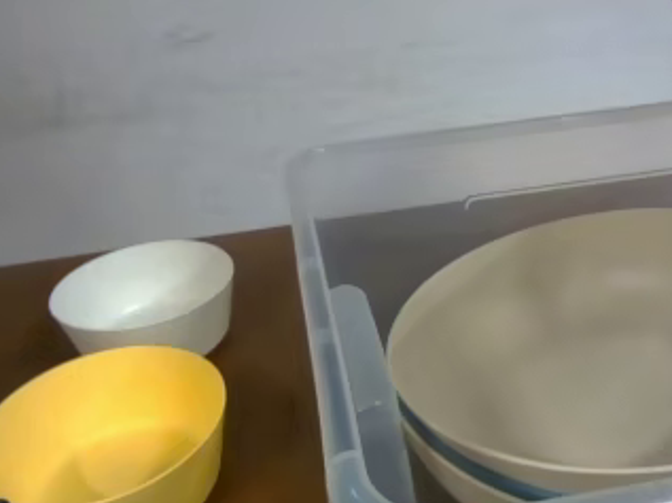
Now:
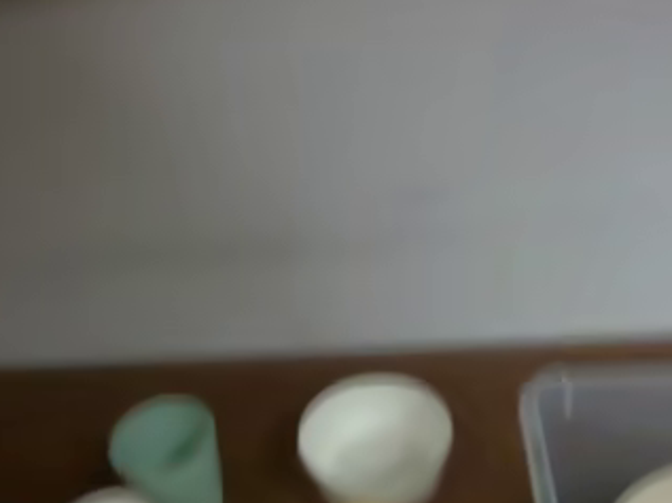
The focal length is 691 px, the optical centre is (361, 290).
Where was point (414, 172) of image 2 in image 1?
[178, 13]
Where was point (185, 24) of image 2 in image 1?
out of view
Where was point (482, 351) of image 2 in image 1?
[281, 228]
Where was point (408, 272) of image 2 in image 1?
[187, 140]
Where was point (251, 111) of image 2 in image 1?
out of view
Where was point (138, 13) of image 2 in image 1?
out of view
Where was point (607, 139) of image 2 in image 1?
out of view
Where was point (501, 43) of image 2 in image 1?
out of view
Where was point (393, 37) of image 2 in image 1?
out of view
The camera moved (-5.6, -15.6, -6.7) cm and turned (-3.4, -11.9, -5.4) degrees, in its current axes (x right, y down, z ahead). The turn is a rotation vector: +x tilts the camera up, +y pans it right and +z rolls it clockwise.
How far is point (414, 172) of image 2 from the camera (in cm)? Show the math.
In image 1: (178, 13)
Lens distortion: small
Without the rotation = (178, 13) rotated by (3.4, 11.9, 5.4) degrees = (351, -36)
Disparity in y = -36 - 172 = -208 px
Pixels from centre = -36 - 290 = -326 px
Depth = (focal length * move down - pixels from centre * move ahead) / disparity = (691 * (-15.6) - (-326) * (-6.7)) / (-208) = (-10779.6 - 2184.2) / (-208) = -12963.8 / (-208) = 62.3 cm
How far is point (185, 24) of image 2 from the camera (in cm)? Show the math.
In image 1: out of view, so can't triangulate
Estimated depth ≈ 56.4 cm
